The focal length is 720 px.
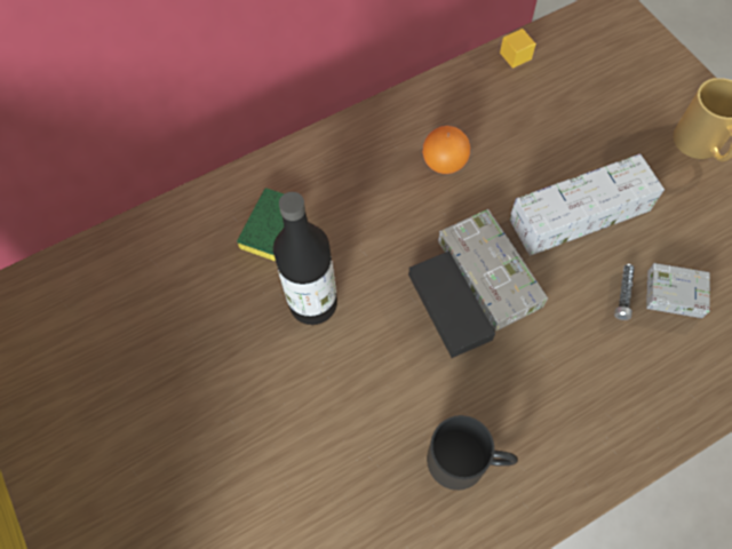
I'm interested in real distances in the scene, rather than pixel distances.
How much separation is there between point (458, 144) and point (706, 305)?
45.2 centimetres

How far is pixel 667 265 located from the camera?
110.8cm

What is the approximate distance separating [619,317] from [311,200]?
1.722ft

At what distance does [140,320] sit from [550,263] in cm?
65.2

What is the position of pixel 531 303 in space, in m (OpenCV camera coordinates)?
(0.247, 0.044, 1.076)

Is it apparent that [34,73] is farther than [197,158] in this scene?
No

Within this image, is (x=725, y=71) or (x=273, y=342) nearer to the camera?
(x=273, y=342)

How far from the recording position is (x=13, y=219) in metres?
1.395

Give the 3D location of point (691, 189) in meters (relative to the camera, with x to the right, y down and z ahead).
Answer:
(0.543, -0.142, 1.200)

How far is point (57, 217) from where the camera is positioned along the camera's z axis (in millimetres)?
1458

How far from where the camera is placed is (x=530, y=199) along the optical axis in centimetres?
112.0

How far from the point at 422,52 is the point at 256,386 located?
3.029 ft

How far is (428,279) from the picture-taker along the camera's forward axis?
3.621 ft

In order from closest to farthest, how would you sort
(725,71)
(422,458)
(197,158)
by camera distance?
1. (422,458)
2. (197,158)
3. (725,71)

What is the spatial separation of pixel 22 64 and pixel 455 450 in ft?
2.917

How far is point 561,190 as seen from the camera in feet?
3.694

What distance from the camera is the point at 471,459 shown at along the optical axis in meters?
1.013

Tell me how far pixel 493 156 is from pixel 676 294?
373 mm

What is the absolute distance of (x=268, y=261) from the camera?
3.798ft

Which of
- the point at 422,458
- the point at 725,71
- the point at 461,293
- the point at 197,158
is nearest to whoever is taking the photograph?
the point at 422,458

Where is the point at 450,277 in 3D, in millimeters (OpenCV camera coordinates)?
(129, 4, 1105)

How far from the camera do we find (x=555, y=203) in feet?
3.662

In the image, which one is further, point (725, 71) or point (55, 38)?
point (725, 71)
